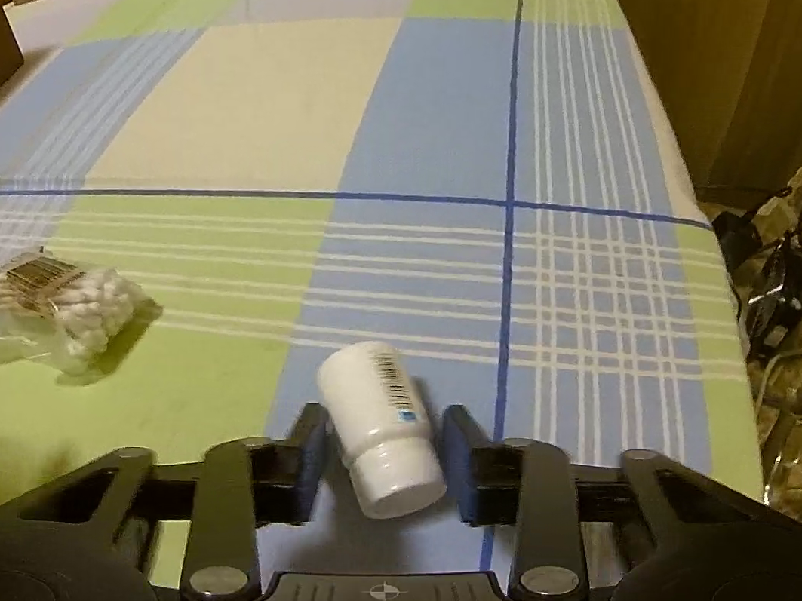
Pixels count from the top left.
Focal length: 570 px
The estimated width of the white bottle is 0.022 meters.
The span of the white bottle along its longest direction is 0.046 meters.
